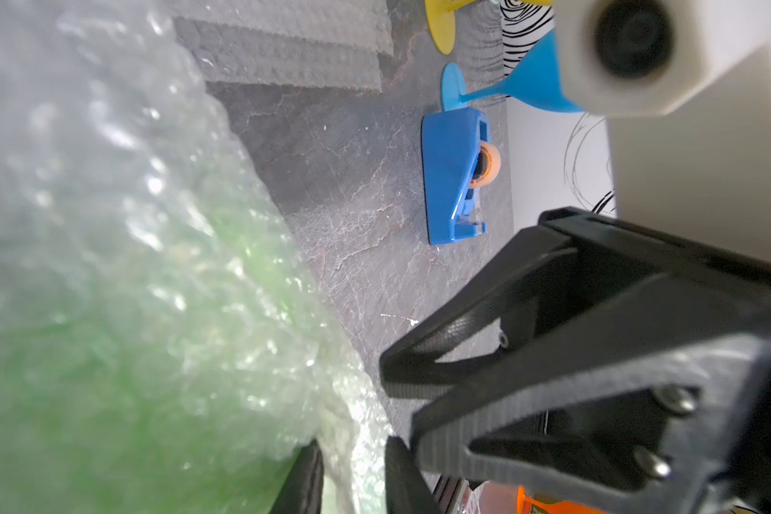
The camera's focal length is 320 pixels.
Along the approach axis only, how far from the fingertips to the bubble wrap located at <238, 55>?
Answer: approximately 11.0 centimetres
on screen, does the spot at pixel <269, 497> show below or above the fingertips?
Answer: below
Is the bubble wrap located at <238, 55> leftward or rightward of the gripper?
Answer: left
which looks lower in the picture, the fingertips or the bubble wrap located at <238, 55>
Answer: the fingertips
